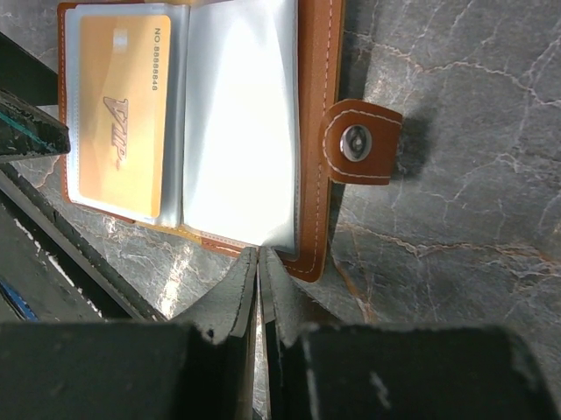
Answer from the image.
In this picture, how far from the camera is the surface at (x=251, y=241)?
Roughly 6.1 inches
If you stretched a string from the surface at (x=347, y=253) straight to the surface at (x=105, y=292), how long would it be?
Roughly 6.6 inches
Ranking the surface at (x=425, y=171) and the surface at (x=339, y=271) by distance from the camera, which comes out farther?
The surface at (x=339, y=271)
